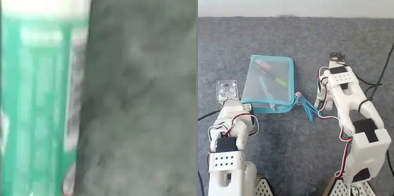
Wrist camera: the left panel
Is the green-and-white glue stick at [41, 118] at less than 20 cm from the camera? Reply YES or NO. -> YES
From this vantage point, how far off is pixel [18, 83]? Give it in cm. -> It's roughly 10.6 cm from the lens.
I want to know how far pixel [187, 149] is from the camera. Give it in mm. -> That's 129 mm.
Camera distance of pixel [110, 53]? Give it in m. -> The camera is 0.119 m from pixel [110, 53].
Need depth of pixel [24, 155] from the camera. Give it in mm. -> About 111 mm.
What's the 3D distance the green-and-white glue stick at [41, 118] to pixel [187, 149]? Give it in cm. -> Straight line: 4.5 cm.
